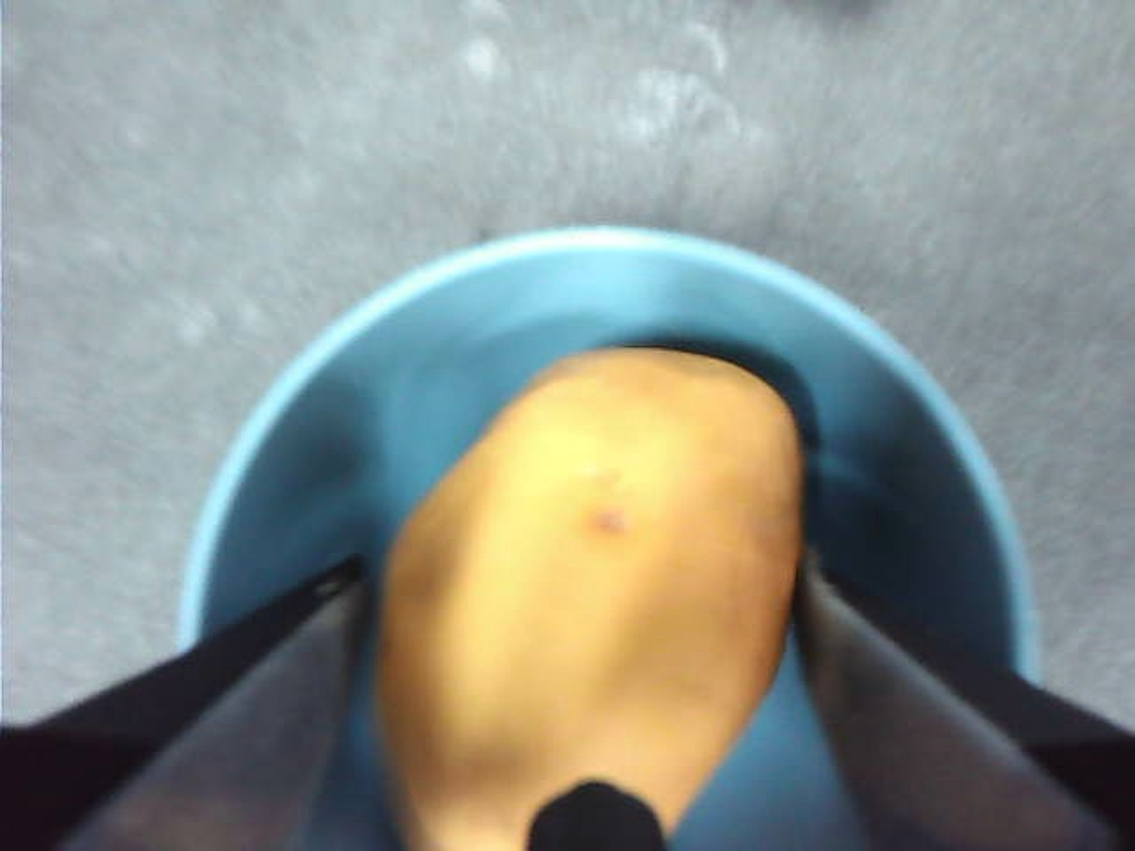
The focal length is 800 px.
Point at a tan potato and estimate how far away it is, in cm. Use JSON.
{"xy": [603, 534], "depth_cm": 10.4}
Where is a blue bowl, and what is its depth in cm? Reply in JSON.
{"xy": [534, 302], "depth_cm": 13.7}
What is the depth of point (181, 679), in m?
0.089
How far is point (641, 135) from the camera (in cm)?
18.3
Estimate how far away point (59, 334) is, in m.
0.182
